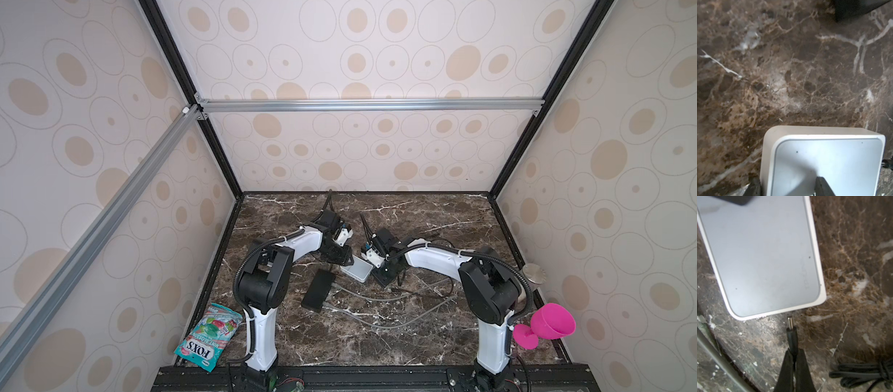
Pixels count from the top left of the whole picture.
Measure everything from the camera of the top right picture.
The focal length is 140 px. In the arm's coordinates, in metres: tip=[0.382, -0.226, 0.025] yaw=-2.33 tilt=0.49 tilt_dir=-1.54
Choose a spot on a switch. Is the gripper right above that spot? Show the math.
Switch: pixel (827, 164)
Going straight down, the gripper lands at: (786, 186)
Error right in the image ≈ 0.029 m
Error up in the image ≈ 0.012 m
Image right, in the arm's axes = (cos(yaw), sin(yaw)) = (cos(-2.33), sin(-2.33)) = (-0.688, -0.725)
Image up, in the arm's axes = (-sin(yaw), cos(yaw)) = (0.725, -0.688)
Move = error right × image right + error up × image up = 0.029 × (-0.688, -0.725) + 0.012 × (0.725, -0.688) = (-0.011, -0.029) m
Target = tip + move = (0.382, -0.226) + (-0.011, -0.029) = (0.371, -0.255) m
Length of the move = √((-0.011)² + (-0.029)²) = 0.031 m
Lined up (within 0.02 m)? 0.031 ≥ 0.02, so no
